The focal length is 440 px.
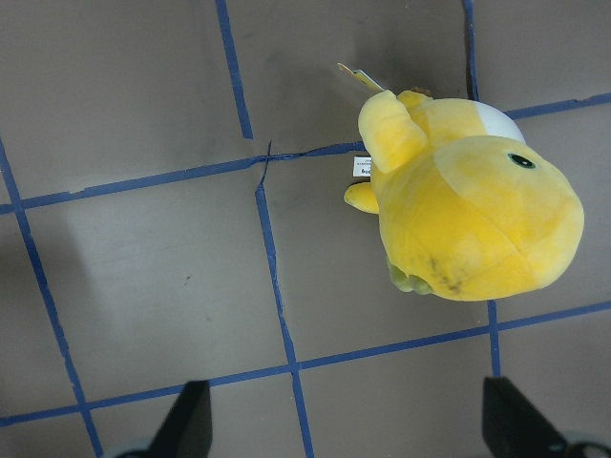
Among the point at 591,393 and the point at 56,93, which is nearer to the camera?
the point at 56,93

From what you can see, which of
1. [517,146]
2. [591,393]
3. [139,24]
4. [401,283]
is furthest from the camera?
[591,393]

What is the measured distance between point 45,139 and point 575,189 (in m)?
0.554

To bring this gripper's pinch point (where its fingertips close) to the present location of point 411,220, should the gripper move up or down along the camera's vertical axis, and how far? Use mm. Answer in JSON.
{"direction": "up", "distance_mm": 64}

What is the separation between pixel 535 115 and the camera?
462 mm

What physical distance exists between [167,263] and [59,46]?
23.4cm

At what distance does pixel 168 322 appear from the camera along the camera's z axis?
0.485 metres

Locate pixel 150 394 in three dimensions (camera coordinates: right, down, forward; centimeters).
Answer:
(-17.7, 18.6, 50.2)

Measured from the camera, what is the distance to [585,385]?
53.2 cm

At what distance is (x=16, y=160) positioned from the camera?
1.442ft

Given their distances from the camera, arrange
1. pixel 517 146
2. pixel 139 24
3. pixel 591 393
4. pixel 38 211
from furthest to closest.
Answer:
pixel 591 393 → pixel 38 211 → pixel 139 24 → pixel 517 146

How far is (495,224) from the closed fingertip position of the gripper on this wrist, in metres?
0.147

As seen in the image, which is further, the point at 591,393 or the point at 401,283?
the point at 591,393

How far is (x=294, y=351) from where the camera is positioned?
0.501 m

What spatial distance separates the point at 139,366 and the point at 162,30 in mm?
354

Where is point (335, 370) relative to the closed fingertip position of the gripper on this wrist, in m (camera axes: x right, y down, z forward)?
(0.021, 0.103, 0.349)

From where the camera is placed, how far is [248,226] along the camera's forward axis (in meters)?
0.468

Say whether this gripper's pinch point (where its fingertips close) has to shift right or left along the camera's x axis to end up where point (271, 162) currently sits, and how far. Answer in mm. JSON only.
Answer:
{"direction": "left", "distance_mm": 48}

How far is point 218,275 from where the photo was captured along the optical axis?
18.78 inches

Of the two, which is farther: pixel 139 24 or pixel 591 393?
pixel 591 393

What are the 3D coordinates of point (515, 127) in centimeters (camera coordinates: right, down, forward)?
(18.0, -8.9, 38.2)

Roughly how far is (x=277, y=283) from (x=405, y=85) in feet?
0.807

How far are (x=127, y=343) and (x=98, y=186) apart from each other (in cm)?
17.3

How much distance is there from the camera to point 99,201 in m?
0.453

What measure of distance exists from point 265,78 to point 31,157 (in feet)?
0.810

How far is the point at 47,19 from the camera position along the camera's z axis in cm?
41.5

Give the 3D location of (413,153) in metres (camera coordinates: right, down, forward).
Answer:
(0.077, -0.056, 0.318)
